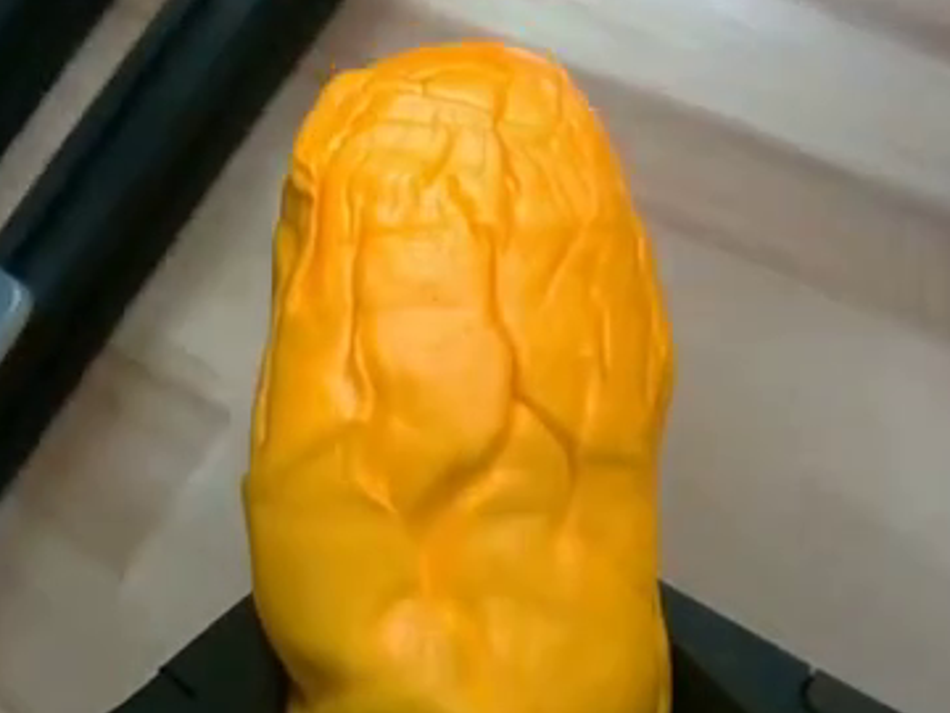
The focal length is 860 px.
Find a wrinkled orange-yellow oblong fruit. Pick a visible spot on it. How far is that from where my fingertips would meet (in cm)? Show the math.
Where the fingertips would meet: pixel (463, 595), depth: about 11.0 cm
Wrinkled orange-yellow oblong fruit: pixel (463, 402), depth: about 7.6 cm
Forward = object depth - fingertip depth = 7.6 - 11.0 = -3.4 cm
Right of the fingertips: about -0.3 cm
Down from the fingertips: about -2.3 cm
Distance = sqrt(forward^2 + right^2 + down^2) = sqrt((-3.4)^2 + (-0.3)^2 + (-2.3)^2) = 4.1 cm
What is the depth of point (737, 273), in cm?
14.9
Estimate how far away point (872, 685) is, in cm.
12.8
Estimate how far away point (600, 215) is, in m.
0.086
